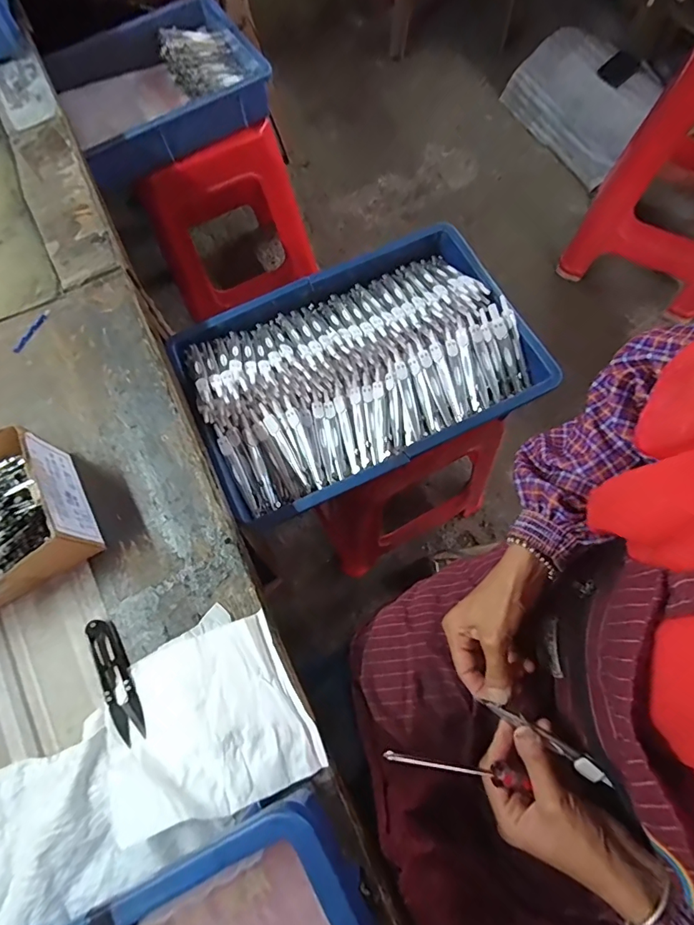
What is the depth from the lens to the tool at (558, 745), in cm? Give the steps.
Edge pixels: (488, 701), (613, 787)
Physical span across the view ≈ 12.2 cm
Span in the image = √((613 - 488)² + (787 - 701)²) = 152 px
Focal length ≈ 450 px
Distance = focal length · physical span / span in the image = 450 · 12.2 / 152 = 36.1 cm
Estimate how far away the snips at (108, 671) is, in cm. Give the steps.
Edge pixels: (94, 619), (130, 746)
Physical span across the view ≈ 10.9 cm
Span in the image = √((130 - 94)² + (746 - 619)²) = 132 px
Distance = focal length · physical span / span in the image = 450 · 10.9 / 132 = 37.2 cm
